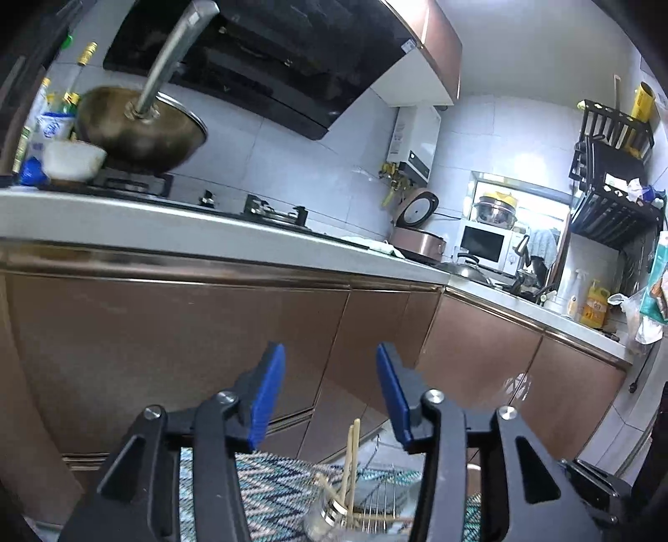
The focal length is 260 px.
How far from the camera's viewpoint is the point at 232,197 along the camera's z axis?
0.824 m

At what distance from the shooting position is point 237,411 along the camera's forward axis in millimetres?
77

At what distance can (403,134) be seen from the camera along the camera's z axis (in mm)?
1227

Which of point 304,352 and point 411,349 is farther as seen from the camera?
point 411,349

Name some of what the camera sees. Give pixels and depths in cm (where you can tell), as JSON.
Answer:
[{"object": "clear glass jar", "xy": [324, 521]}, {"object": "zigzag-patterned mat", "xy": [276, 488], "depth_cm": 27.3}, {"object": "wire rack", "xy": [378, 507]}]

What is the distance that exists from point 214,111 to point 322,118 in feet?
1.345

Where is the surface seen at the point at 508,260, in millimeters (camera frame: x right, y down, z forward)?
(975, -110, 1160)

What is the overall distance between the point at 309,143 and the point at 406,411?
1.087 meters

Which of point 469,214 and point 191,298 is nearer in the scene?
point 191,298

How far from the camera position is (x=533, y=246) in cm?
92.0

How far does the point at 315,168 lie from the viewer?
1026 mm

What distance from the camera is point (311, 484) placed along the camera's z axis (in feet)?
0.970

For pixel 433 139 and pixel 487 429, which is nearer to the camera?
pixel 487 429

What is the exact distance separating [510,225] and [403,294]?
1.091 m

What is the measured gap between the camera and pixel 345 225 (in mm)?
1266

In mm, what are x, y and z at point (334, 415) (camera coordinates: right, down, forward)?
(11, 379, 649)

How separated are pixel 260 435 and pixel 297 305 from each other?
0.339m

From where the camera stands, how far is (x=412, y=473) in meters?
0.327
